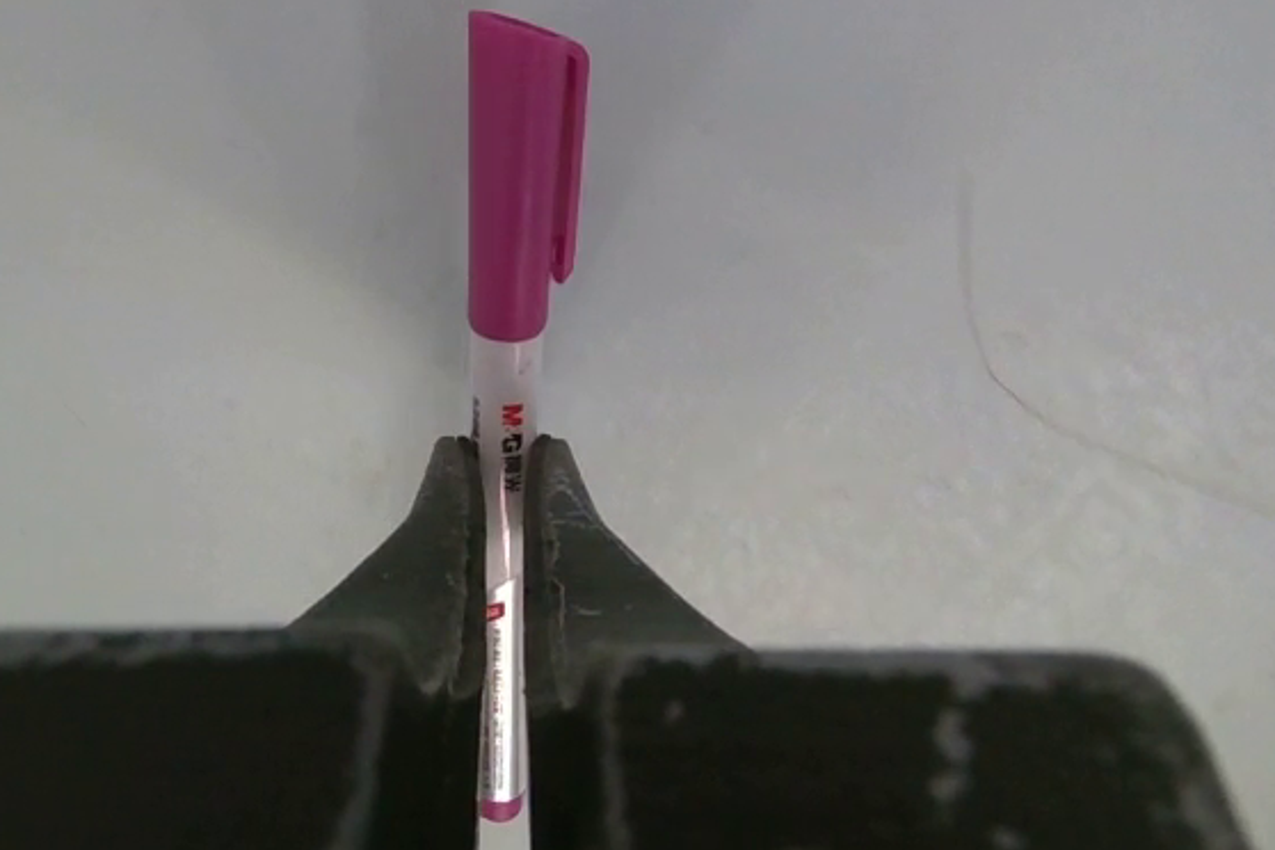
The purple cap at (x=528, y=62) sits 12 cm from the camera.
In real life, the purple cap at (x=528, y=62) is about 4 cm long.
